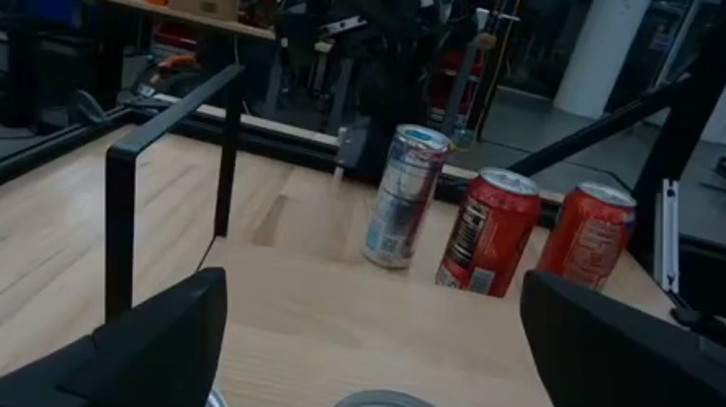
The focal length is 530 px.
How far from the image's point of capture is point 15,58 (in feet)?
8.586

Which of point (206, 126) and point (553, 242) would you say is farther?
point (206, 126)

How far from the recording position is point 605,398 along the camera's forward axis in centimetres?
8.3

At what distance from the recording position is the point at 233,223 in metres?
0.543

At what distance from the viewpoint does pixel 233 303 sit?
344 mm

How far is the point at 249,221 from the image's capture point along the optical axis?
1.827ft

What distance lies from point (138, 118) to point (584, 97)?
489.4 cm

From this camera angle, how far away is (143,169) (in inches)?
24.05

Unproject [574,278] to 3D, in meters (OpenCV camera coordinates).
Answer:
(0.203, 0.073, 0.522)

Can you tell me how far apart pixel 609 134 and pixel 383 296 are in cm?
47.2

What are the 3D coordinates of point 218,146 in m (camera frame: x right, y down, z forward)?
(-0.208, -0.082, 0.746)

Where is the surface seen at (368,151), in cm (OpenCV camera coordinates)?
(0.6, -7.2, 73.4)

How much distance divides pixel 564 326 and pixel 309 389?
223 millimetres

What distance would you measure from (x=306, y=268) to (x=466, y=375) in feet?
0.465

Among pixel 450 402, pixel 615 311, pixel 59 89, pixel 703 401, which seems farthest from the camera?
pixel 59 89

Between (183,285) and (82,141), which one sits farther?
(82,141)

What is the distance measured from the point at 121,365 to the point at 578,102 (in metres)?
5.405

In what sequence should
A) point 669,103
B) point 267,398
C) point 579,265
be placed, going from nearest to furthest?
point 267,398 < point 579,265 < point 669,103

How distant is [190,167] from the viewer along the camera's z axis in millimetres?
651

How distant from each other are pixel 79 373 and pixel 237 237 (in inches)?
18.31

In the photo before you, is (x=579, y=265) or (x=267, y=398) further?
(x=579, y=265)

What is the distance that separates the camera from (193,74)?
2291 millimetres

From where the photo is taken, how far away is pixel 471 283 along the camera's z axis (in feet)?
1.586
